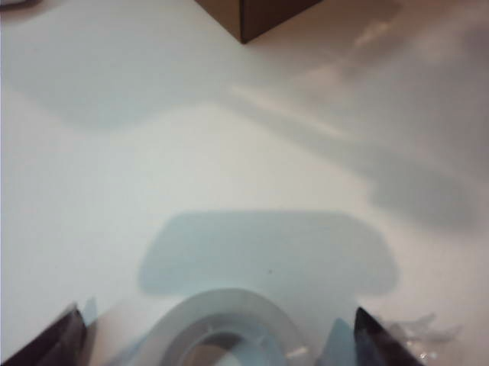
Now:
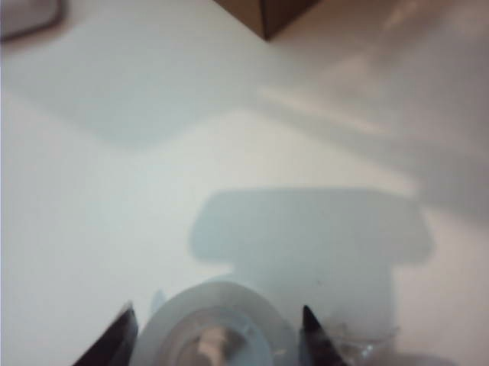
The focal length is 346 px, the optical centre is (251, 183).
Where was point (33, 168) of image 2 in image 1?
out of view
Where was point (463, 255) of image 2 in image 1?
[420, 239]
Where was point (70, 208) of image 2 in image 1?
[18, 163]
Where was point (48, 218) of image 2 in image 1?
out of view
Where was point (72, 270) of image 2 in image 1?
[12, 227]
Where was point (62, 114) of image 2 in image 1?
[21, 67]
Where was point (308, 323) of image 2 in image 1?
on the gripper
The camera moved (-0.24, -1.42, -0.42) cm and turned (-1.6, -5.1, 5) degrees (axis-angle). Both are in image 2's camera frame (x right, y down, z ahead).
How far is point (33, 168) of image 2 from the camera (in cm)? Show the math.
In image 1: out of view, so can't triangulate
Depth by eye ≈ 14.9 cm
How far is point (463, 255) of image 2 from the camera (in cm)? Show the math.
In image 1: (420, 239)
Lens distortion: small
Without the rotation = (420, 239) rotated by (1.6, 5.1, -5) degrees = (463, 215)
Shift in y = 215 - 255 = -40 px
Pixels from centre = 215 - 183 = 32 px
Depth = (focal length · move down - pixels from centre · move ahead) / shift = (346 · (-1.42) - 32 · (-0.42)) / (-40) = (-491.32 - (-13.44)) / (-40) = -477.88 / (-40) = 11.9 cm
